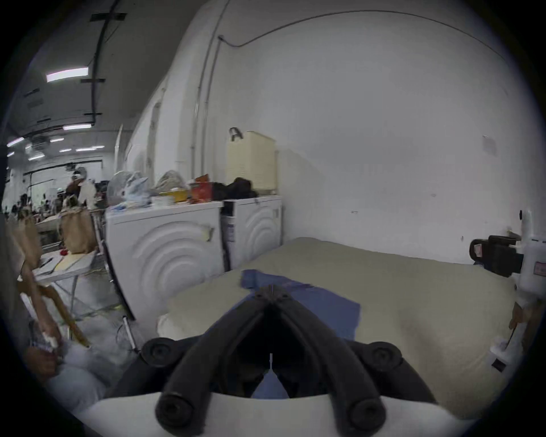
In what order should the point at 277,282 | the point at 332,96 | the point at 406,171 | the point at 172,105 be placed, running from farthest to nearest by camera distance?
the point at 172,105, the point at 332,96, the point at 406,171, the point at 277,282

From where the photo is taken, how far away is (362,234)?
1137 millimetres

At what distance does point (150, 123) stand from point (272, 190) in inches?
86.77

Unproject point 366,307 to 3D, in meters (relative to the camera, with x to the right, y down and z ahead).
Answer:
(0.350, 0.329, 0.482)

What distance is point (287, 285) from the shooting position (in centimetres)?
64.0

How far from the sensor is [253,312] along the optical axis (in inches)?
3.04

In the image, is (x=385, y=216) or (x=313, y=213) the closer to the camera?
(x=385, y=216)

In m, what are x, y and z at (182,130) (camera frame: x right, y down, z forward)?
(-0.917, -0.898, 1.305)

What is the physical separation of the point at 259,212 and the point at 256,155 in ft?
1.418

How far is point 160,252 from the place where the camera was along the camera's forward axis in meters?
0.562

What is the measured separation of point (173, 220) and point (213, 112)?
1.548 meters

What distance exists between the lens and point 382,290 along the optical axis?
22.34 inches

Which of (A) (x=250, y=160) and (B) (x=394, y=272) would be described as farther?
(A) (x=250, y=160)

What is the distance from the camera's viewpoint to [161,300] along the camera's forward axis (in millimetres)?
544

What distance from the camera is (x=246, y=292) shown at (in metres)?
0.594

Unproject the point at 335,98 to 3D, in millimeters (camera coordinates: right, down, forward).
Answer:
(520, -1014, 1036)

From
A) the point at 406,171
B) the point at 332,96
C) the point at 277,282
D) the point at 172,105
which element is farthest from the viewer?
the point at 172,105

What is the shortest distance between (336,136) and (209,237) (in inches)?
45.90

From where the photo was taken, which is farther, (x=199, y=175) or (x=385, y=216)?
(x=199, y=175)

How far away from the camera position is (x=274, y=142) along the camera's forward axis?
1.314 m

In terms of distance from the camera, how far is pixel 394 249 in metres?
0.997

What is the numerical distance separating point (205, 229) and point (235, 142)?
73.1 centimetres

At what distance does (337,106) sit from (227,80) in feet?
4.877
